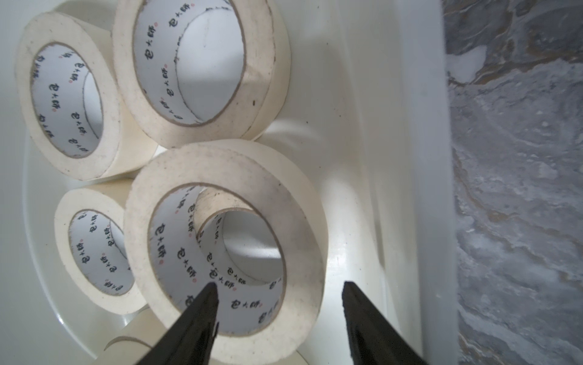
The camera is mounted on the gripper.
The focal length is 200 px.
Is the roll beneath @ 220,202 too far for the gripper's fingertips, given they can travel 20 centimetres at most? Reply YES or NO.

NO

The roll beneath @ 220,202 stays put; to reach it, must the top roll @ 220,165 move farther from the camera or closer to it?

farther

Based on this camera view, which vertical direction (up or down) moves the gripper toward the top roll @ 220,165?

up

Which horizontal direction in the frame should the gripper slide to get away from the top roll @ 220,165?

right

